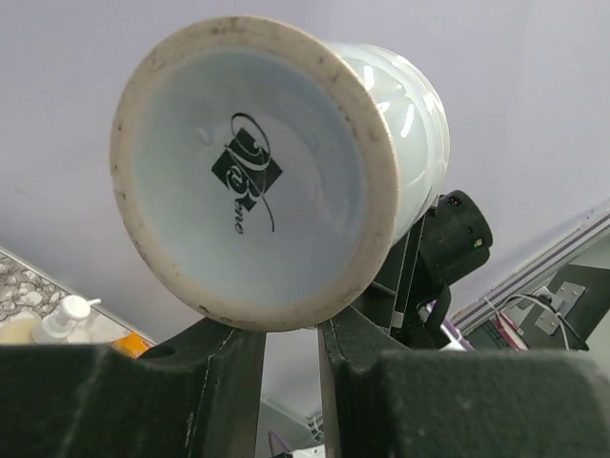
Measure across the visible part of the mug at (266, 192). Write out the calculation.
Physical size ≈ 6.6 cm
Endpoints: (232, 326), (308, 34)
Apparent size = √((308 - 232)² + (326 - 34)²) = 302 px
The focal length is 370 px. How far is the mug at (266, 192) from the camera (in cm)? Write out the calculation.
Depth = focal length × physical size / apparent size = 370 × 6.6 / 302 = 8.1 cm
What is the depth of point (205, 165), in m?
0.087
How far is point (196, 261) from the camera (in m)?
0.090
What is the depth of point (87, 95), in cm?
53.8
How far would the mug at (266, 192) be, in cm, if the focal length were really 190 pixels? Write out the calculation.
Depth = focal length × physical size / apparent size = 190 × 6.6 / 302 = 4.2 cm
